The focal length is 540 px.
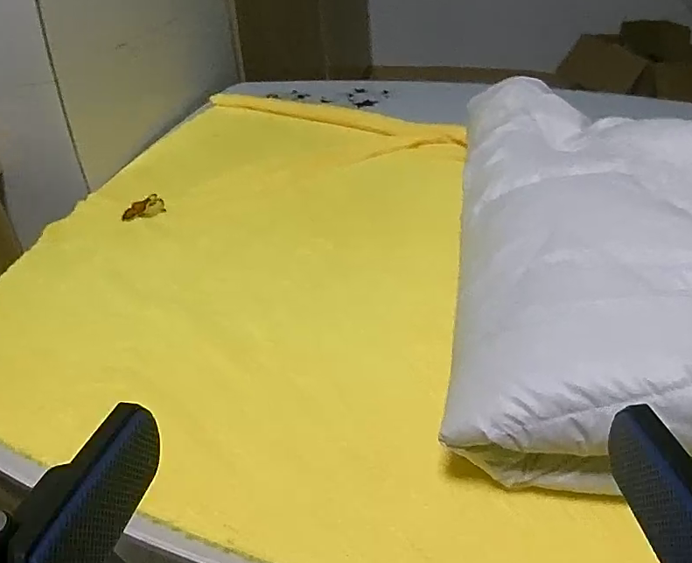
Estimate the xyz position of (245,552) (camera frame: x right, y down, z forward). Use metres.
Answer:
(-0.059, 0.153, 0.274)

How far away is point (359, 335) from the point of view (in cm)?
40.6

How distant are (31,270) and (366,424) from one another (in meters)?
0.41

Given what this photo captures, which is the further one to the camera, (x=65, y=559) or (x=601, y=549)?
(x=601, y=549)

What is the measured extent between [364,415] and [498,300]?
0.385ft

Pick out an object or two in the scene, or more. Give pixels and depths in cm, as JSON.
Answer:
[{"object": "yellow cloth", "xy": [238, 293], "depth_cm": 45.9}]

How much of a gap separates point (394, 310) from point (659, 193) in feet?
0.71

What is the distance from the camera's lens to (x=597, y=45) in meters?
1.39

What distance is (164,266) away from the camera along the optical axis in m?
0.50

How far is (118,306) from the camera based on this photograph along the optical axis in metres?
0.46

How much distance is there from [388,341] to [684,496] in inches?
12.78

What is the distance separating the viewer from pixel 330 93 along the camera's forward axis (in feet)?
2.86

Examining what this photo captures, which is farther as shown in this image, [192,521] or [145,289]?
[145,289]

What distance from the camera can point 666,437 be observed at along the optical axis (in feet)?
0.29

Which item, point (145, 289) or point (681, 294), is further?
point (145, 289)

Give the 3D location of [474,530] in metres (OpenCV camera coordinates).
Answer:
(0.070, 0.140, 0.274)

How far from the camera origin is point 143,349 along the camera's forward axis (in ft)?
1.35

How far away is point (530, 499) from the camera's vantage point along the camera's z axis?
0.28 metres
